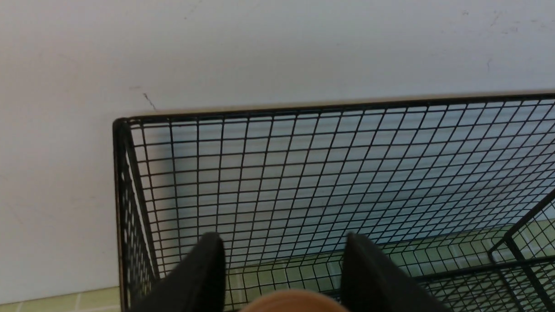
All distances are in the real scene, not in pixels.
how far apart the point at (452, 137) and the point at (280, 241)
Answer: 7.1 in
Which of these is closer to the viewer: the point at (33, 79) or the point at (470, 64)?
Answer: the point at (33, 79)
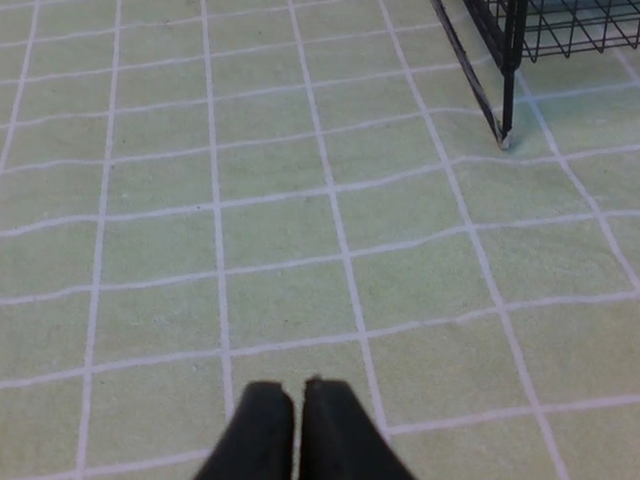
how far apart the point at (372, 206) and the point at (162, 335)
Answer: 3.9 in
Which of these is closer to the viewer: the point at (277, 218) or the point at (461, 372)?
Answer: the point at (461, 372)
